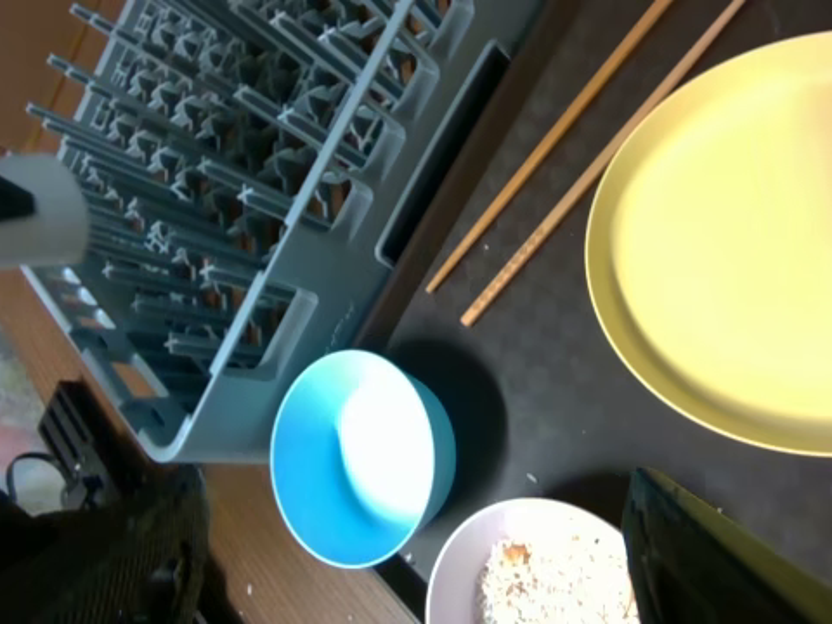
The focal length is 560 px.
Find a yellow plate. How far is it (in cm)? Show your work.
Position in the image: (779, 226)
Endpoints: (777, 44), (777, 448)
Apparent span = 448 - 44 = 404 px
Physical span ~ 18.5 cm
Depth = focal length * physical span / apparent span = 560 * 18.5 / 404 = 25.6 cm
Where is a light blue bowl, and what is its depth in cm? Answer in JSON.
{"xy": [363, 435], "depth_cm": 36.6}
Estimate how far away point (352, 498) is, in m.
0.362
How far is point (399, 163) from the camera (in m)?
0.331
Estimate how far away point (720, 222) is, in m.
0.275
